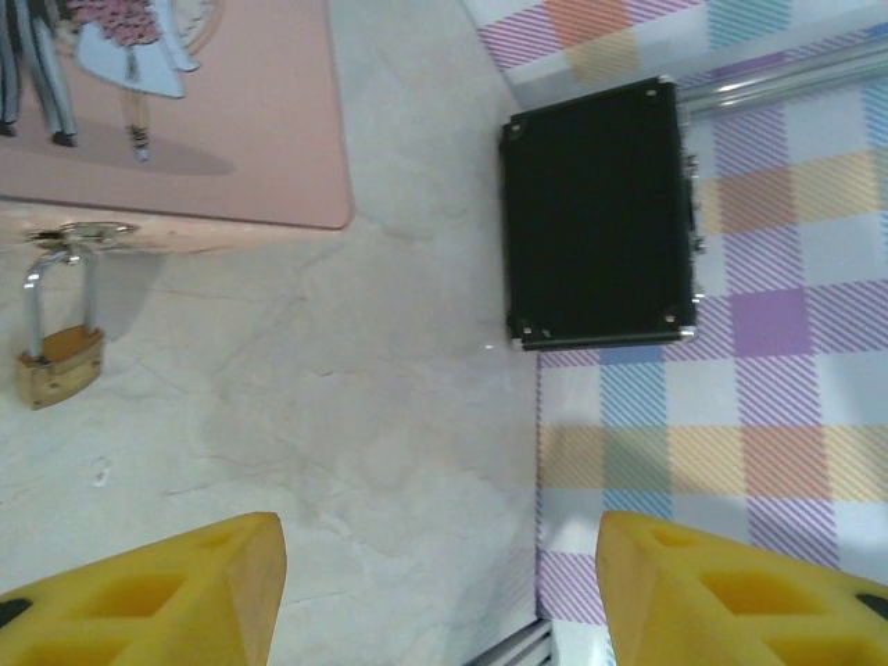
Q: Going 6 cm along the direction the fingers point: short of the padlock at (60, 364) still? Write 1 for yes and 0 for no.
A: 1
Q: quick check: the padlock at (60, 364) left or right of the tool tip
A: left
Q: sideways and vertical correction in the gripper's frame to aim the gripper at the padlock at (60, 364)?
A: left: 14.0 cm and down: 2.5 cm
